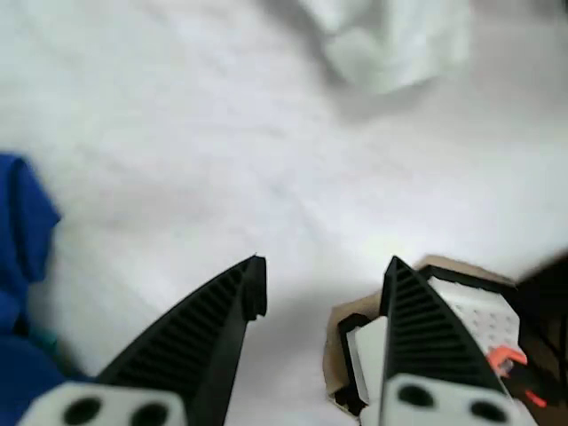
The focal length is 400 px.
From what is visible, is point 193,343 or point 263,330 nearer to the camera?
point 193,343

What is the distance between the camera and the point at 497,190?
21.2 centimetres

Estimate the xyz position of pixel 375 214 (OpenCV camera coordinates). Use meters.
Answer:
(0.049, 0.001, 0.217)

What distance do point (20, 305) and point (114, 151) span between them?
0.091m

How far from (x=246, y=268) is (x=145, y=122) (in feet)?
0.338

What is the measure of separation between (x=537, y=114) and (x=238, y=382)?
23.8 cm

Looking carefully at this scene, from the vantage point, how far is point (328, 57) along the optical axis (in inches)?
7.10

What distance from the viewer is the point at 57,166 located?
0.652 feet

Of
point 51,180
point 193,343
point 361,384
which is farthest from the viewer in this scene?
point 361,384

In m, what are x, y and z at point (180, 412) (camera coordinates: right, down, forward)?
(-0.018, 0.035, 0.071)

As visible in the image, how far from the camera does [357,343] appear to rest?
24.2cm

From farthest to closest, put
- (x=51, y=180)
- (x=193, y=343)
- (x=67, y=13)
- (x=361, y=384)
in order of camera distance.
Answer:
(x=361, y=384)
(x=51, y=180)
(x=67, y=13)
(x=193, y=343)

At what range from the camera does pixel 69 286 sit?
9.17 inches

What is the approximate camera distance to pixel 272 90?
0.611ft

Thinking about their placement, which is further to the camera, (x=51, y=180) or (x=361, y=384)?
(x=361, y=384)

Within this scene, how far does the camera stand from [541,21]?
175mm

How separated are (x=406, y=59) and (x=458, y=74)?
0.025m

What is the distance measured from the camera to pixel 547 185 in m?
0.211

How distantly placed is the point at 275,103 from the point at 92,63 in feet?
0.271

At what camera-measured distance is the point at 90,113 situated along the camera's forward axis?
18.8 cm

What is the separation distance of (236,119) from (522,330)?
22.2 cm

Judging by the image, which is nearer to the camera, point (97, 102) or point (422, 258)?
point (97, 102)

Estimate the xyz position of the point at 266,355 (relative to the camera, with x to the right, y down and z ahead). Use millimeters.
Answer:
(-12, 94, 264)
